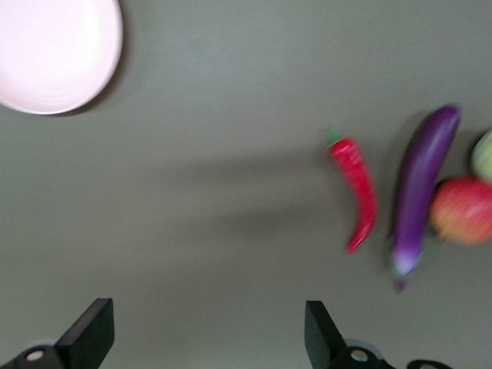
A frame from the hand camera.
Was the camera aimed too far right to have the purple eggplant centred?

no

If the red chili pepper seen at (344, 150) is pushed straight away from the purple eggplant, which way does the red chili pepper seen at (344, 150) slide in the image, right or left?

left

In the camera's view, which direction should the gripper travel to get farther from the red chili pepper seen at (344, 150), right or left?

left

